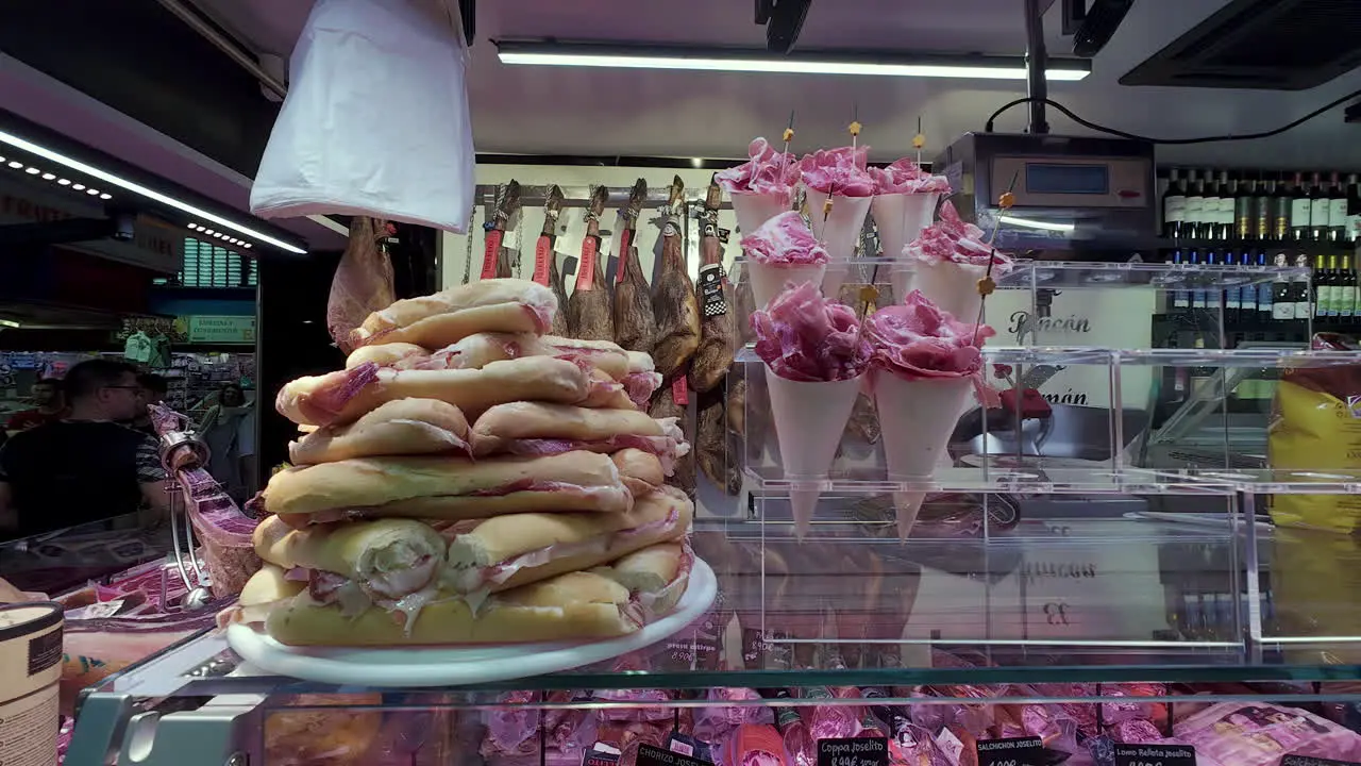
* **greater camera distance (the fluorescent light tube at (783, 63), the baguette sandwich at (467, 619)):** the fluorescent light tube
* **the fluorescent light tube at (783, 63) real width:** 3 cm
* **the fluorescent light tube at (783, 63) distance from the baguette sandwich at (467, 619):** 161 cm
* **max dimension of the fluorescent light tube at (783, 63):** 128 cm
